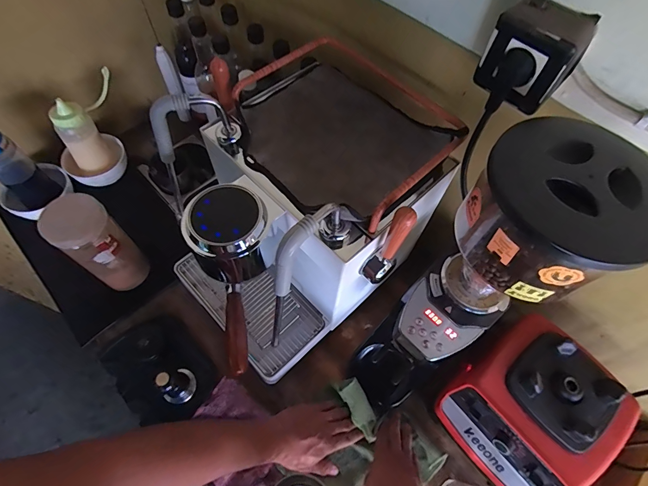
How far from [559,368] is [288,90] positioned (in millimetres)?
562

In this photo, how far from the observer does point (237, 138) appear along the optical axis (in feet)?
1.585

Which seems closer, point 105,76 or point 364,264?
point 364,264

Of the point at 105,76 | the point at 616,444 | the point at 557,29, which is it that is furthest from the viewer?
the point at 105,76

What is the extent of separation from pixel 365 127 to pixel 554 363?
430 mm

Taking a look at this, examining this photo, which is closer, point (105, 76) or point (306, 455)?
point (306, 455)

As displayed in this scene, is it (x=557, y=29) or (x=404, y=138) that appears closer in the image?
(x=557, y=29)

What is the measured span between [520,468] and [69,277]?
1.170 metres

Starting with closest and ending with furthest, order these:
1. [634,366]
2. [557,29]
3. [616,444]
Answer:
[557,29] < [616,444] < [634,366]

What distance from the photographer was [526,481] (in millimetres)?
497

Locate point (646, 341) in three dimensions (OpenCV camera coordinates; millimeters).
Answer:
(474, 145, 520)

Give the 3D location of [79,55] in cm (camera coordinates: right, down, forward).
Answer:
(-44.4, -34.1, 64.3)

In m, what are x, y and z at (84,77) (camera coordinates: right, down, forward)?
(-0.470, -0.324, 0.692)

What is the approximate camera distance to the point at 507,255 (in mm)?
305

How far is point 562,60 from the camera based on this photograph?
32.7 centimetres

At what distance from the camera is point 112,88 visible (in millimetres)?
766

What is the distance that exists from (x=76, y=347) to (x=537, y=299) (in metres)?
1.471

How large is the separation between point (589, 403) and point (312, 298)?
1.411 feet

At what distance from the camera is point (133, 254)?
638 millimetres

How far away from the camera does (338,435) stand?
57.4 centimetres

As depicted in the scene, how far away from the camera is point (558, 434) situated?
461 mm

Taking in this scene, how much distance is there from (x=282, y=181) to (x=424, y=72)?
0.877 feet

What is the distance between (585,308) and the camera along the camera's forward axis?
55.6cm
